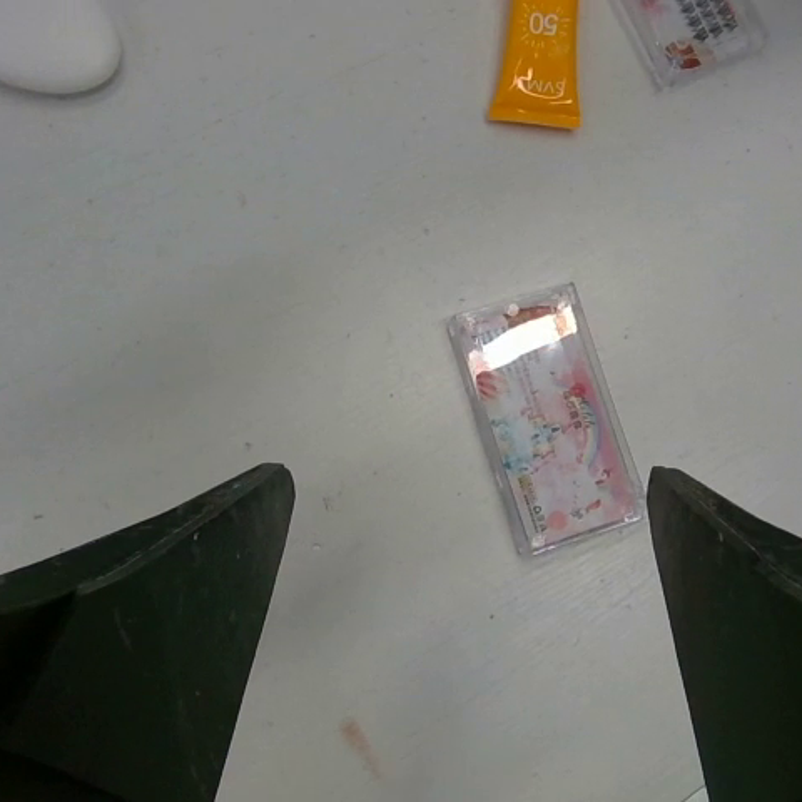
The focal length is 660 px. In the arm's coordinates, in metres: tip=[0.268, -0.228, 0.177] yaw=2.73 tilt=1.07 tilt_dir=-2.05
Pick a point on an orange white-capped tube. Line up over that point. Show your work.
Orange white-capped tube: at (538, 74)
Where the gripper would land: (438, 504)
Error right in the image ≈ 0.044 m
Error up in the image ≈ 0.209 m
Image right, in the arm's axes = (cos(yaw), sin(yaw)) = (cos(2.73), sin(2.73)) = (-0.916, 0.400)
Image up, in the arm's axes = (-sin(yaw), cos(yaw)) = (-0.400, -0.916)
Move = error right × image right + error up × image up = 0.044 × (-0.916, 0.400) + 0.209 × (-0.400, -0.916) = (-0.124, -0.174) m
Target = tip + move = (0.268, -0.228) + (-0.124, -0.174) = (0.144, -0.402) m
Distance to move = √((-0.124)² + (-0.174)²) = 0.214 m
Lined up before moving (within 0.02 m)? 0.214 ≥ 0.02, so no
